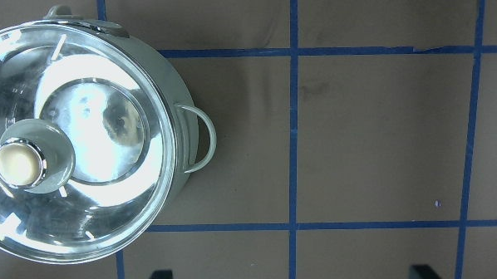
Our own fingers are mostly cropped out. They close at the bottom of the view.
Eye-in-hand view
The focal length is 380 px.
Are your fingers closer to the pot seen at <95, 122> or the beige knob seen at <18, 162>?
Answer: the beige knob
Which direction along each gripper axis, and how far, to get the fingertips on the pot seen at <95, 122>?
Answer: 19.5 cm left, 4.5 cm up and 27.3 cm forward
